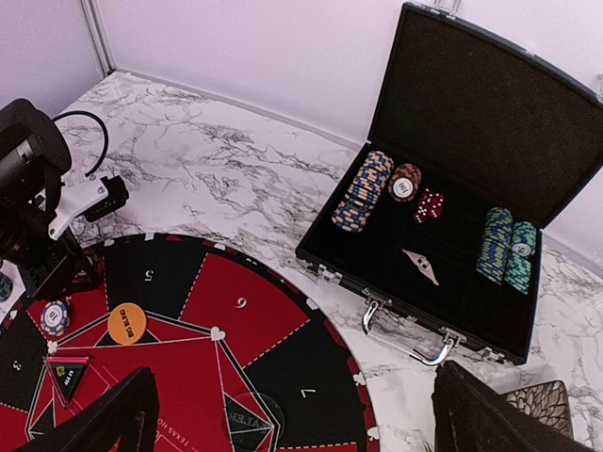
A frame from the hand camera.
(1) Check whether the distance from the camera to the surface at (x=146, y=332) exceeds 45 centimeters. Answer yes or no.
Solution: no
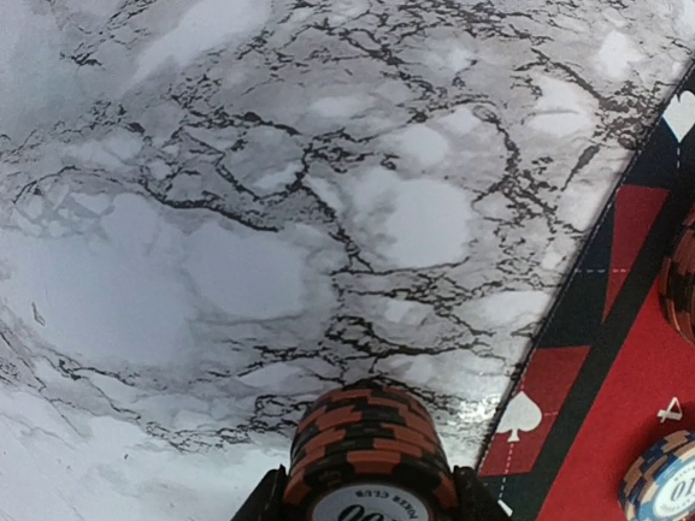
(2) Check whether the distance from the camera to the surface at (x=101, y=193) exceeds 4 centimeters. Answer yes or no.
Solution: yes
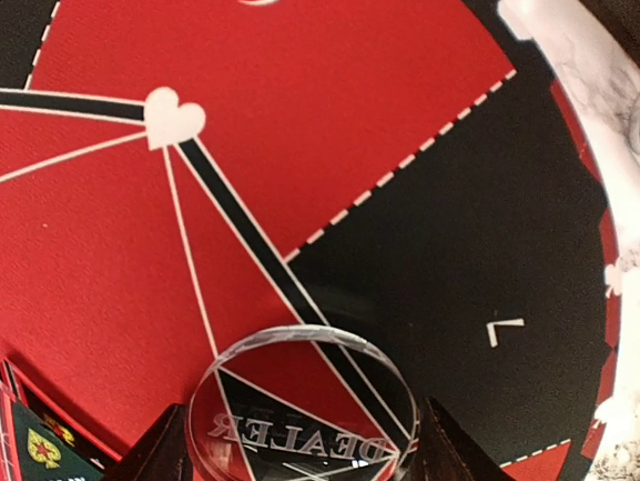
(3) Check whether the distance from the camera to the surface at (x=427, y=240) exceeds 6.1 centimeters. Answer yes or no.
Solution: yes
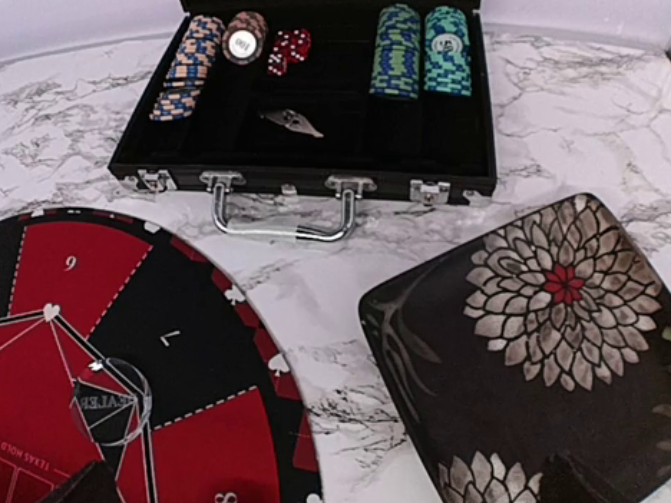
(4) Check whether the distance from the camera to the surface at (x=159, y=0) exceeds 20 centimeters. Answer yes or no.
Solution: yes
